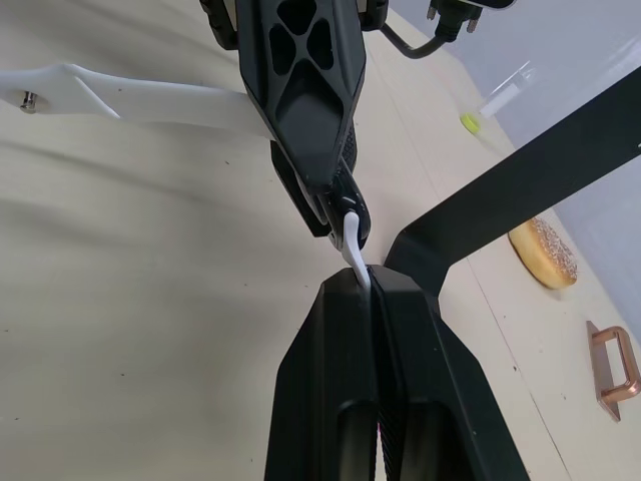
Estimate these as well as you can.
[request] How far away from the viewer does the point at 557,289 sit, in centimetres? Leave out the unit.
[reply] 43.0
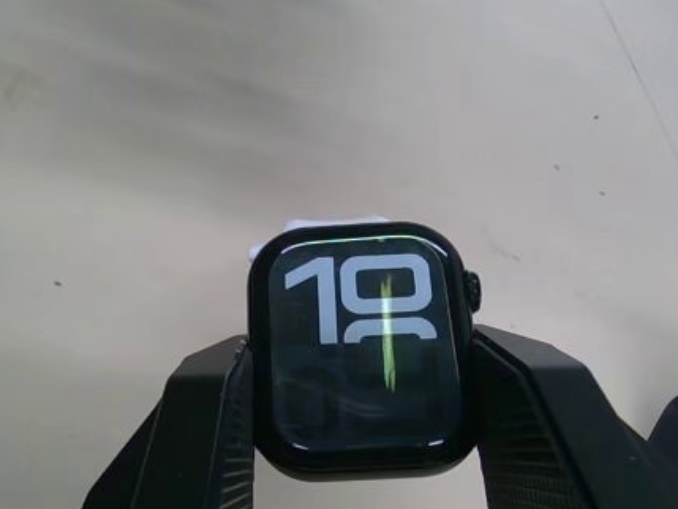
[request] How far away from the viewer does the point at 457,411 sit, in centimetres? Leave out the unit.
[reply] 9.1
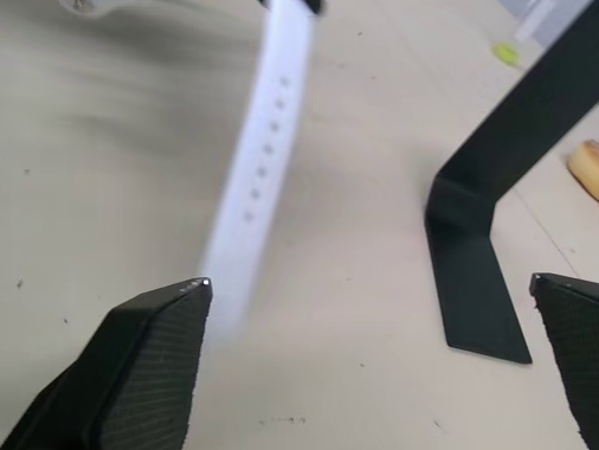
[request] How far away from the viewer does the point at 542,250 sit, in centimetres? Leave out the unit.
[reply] 32.6
